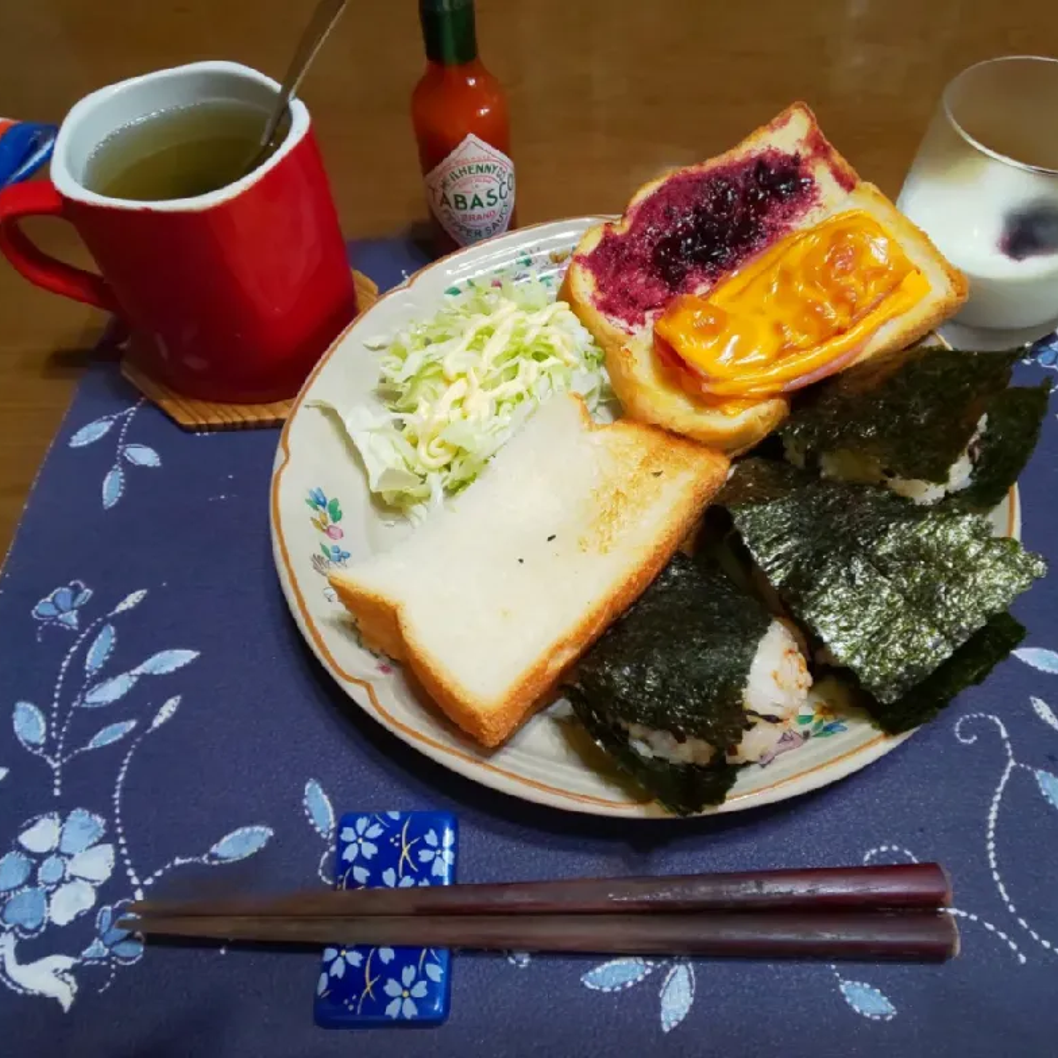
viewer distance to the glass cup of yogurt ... 389 millimetres
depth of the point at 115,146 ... 362 millimetres
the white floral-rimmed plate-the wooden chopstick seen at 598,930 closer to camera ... the wooden chopstick
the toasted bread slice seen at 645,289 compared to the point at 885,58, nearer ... the toasted bread slice seen at 645,289
